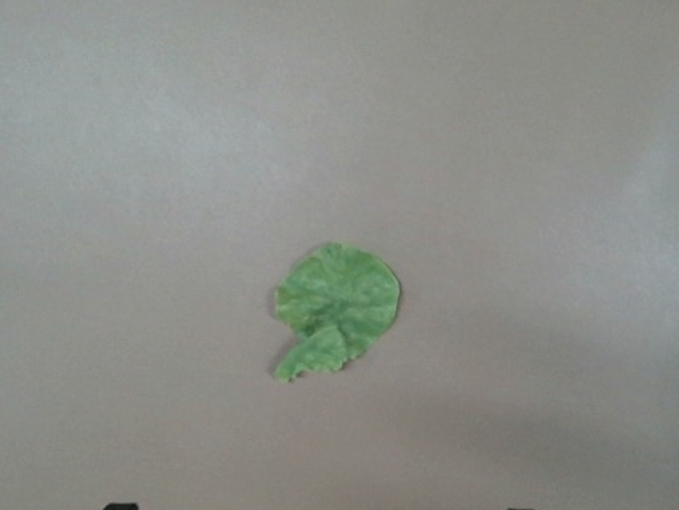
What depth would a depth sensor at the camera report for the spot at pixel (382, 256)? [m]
0.595 m
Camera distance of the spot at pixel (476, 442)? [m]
0.599 m
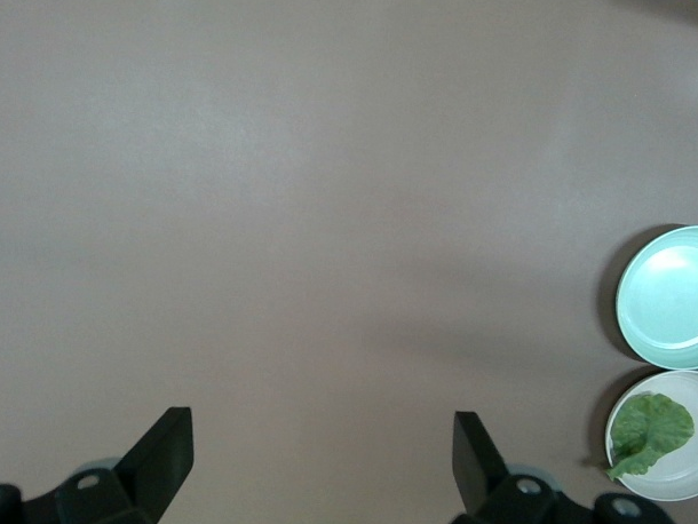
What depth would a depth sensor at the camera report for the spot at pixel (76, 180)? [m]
0.580 m
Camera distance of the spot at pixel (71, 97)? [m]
0.566 m
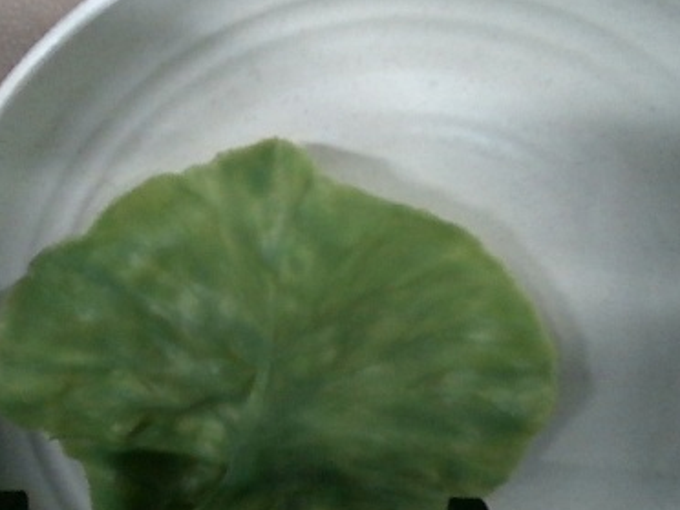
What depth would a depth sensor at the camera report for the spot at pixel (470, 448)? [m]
0.153 m
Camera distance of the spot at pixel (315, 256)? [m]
0.140 m
